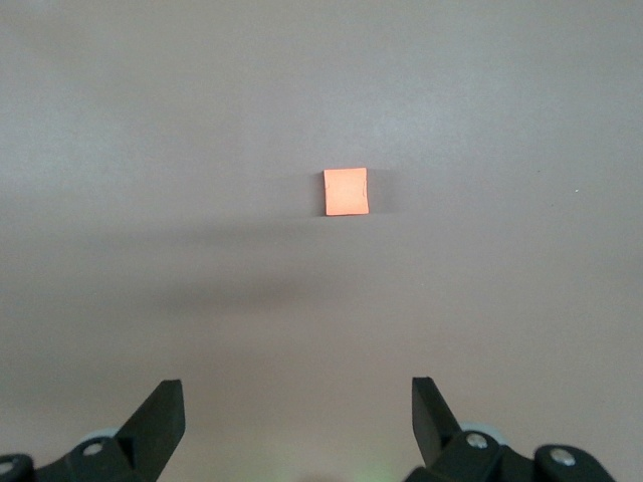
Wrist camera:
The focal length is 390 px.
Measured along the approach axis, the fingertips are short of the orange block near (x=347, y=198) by 395 millimetres.
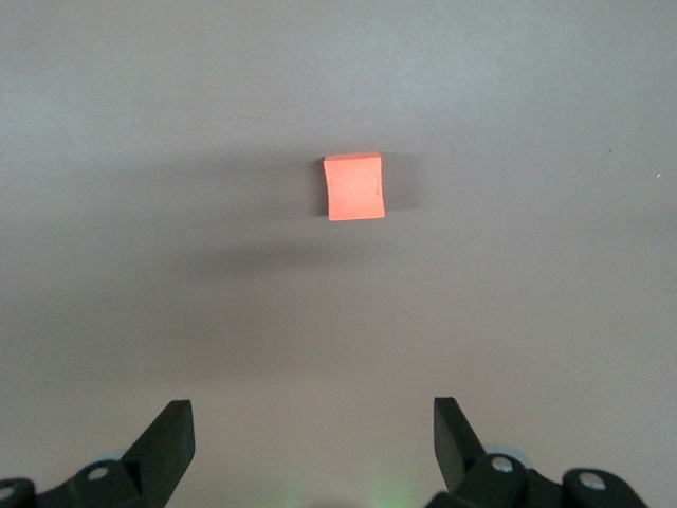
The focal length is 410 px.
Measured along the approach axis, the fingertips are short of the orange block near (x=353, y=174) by 282 millimetres.
